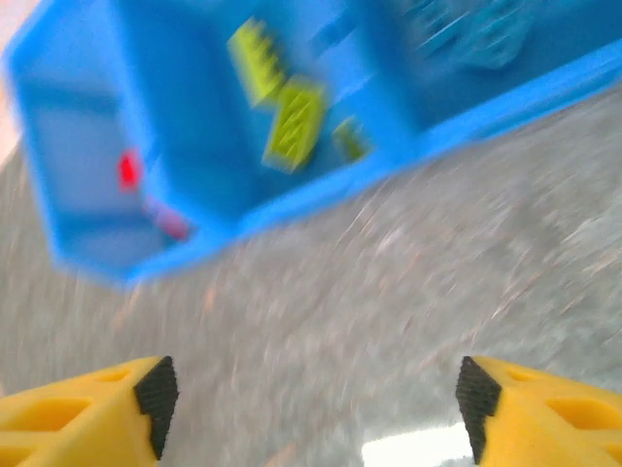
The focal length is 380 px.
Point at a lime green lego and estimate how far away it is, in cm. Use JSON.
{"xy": [251, 48], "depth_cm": 30.6}
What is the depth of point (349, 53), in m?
0.186
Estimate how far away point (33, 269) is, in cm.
57.2
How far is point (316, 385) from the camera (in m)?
0.344
